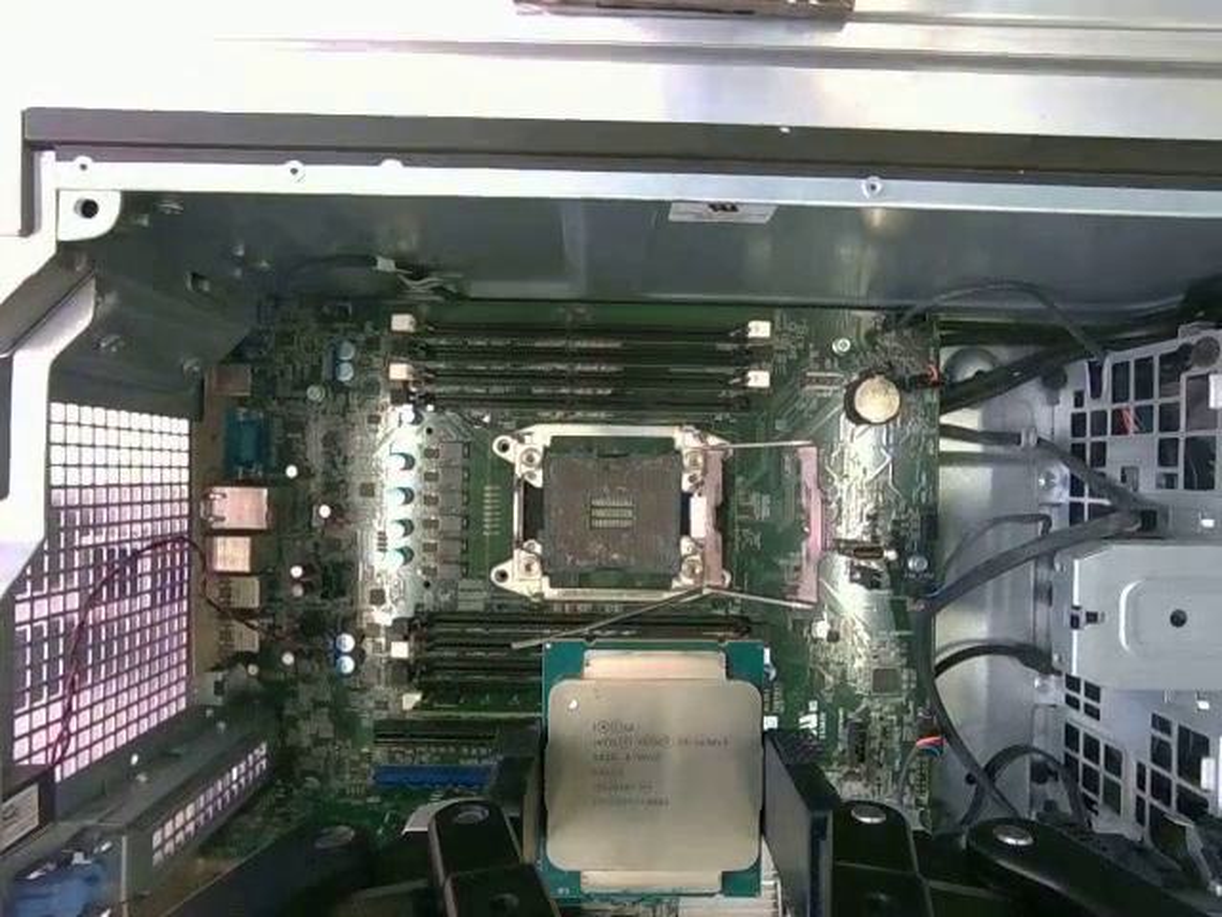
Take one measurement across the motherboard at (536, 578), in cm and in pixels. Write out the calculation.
Physical size ≈ 30.8 cm
Opposite edges: (211, 576), (933, 582)
Size in pixels = √((933 − 211)² + (582 − 576)²) = 722 px
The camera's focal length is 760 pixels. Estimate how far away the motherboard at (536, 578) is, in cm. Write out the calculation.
Depth = focal length × physical size / size in pixels = 760 × 30.8 / 722 = 32.4 cm
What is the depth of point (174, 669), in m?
0.28
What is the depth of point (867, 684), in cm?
33.3
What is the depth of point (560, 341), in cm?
33.0
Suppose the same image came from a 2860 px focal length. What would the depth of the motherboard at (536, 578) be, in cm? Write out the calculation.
Depth = focal length × physical size / size in pixels = 2860 × 30.8 / 722 = 122.0 cm
